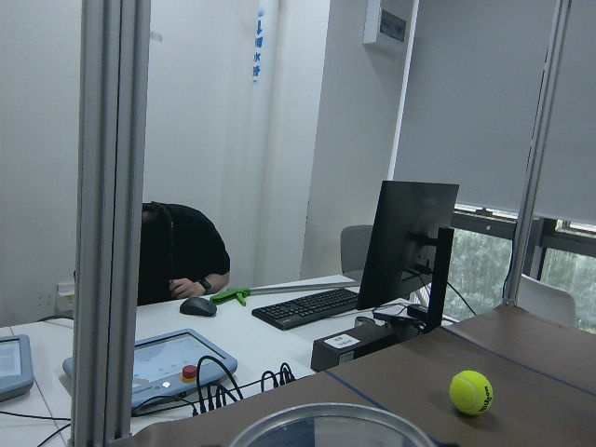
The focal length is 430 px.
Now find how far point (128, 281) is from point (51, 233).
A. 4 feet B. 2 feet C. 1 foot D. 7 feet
D.
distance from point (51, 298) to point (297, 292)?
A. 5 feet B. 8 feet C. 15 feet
A.
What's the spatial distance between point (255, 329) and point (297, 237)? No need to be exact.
4 feet
